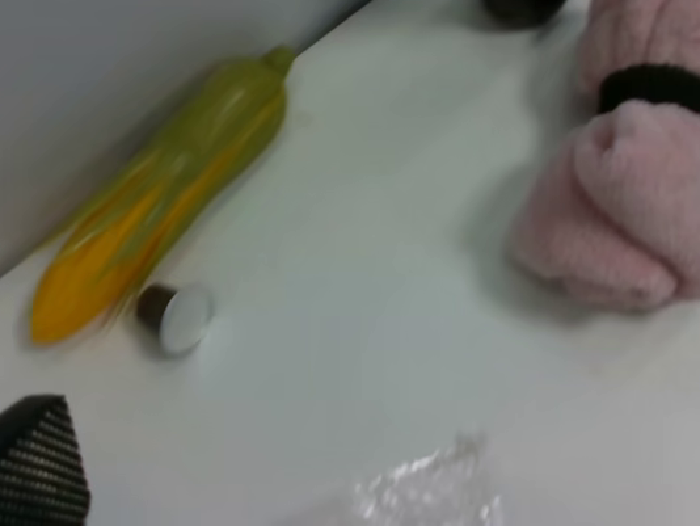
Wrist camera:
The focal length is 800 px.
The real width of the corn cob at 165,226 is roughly 0.05 metres.
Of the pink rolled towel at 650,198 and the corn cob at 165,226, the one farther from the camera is the corn cob.
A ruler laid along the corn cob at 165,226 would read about 0.23 metres.
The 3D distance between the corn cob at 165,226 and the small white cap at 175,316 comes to 0.05 metres.
